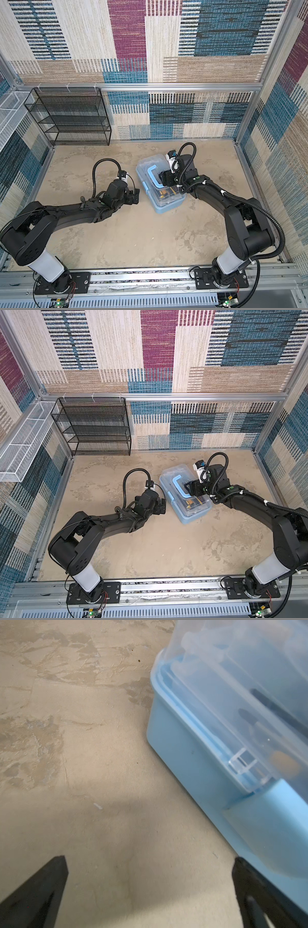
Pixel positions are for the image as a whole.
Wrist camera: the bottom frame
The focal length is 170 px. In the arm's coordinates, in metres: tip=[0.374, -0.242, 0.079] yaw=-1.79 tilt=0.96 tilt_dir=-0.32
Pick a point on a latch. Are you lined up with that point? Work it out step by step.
Latch: at (293, 833)
Going straight down, the gripper lands at: (137, 867)
Error right in the image ~ 0.075 m
Error up in the image ~ 0.014 m
Image right, in the arm's axes = (cos(yaw), sin(yaw)) = (cos(-1.79), sin(-1.79)) = (-0.217, -0.976)
Image up, in the arm's axes = (-sin(yaw), cos(yaw)) = (0.976, -0.217)
Move = error right * image right + error up * image up = 0.075 * (-0.217, -0.976) + 0.014 * (0.976, -0.217) = (-0.003, -0.076) m
Goal = tip + move = (0.374, -0.242) + (-0.003, -0.076) = (0.371, -0.318) m
Distance to move = sqrt((-0.003)**2 + (-0.076)**2) = 0.076 m
Lined up (within 0.02 m)? 0.076 >= 0.02, so no
